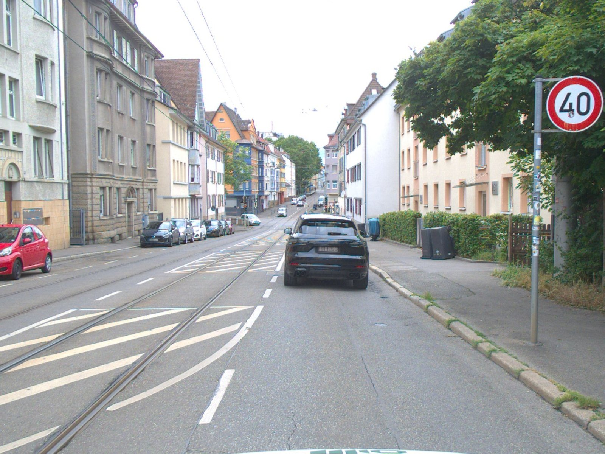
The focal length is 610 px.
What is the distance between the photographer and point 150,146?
47177 millimetres

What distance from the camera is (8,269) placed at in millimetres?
16367

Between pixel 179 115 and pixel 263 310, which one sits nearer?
pixel 263 310

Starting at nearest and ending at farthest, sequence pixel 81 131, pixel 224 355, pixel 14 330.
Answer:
pixel 224 355
pixel 14 330
pixel 81 131

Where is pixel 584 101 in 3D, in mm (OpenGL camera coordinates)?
(3164, 1337, -6715)

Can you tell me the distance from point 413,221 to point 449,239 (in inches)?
335

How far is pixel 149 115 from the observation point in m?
47.1

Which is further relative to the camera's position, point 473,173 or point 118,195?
point 118,195

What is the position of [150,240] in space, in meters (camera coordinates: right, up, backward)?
(-8.61, -0.70, -34.94)

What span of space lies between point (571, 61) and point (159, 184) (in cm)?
4888

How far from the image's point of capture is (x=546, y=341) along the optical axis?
7089mm

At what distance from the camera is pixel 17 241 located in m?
17.0

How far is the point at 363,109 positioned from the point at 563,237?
49161 millimetres

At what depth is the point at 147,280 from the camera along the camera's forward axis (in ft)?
50.8

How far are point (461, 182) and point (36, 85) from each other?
20.0 meters

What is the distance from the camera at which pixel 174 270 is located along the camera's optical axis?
724 inches

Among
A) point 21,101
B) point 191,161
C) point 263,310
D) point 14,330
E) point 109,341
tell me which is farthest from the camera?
point 191,161

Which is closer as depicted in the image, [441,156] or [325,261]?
[325,261]

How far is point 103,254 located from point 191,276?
12360 mm

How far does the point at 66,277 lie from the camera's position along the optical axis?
16.6 meters

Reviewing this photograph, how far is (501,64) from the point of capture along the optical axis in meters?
8.12

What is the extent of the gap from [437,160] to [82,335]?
29683 millimetres

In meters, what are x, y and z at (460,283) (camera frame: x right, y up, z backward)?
(3.43, -1.17, -13.12)
